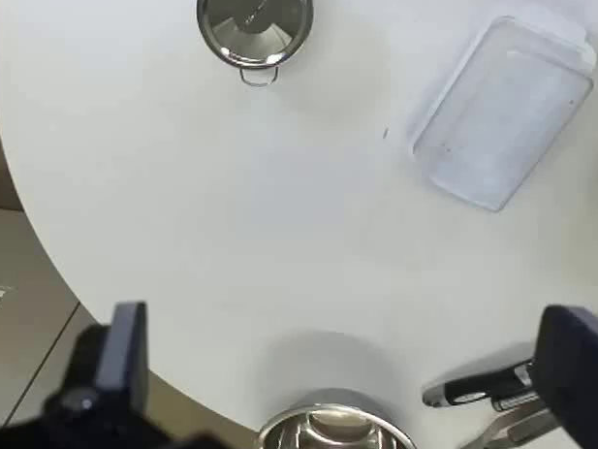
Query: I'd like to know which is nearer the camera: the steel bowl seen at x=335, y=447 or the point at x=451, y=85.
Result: The point at x=451, y=85
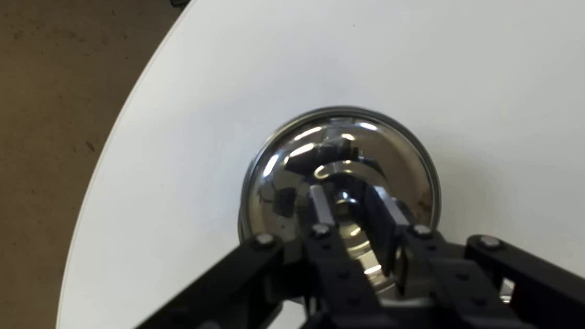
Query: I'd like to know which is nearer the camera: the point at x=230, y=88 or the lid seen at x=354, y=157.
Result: The lid seen at x=354, y=157
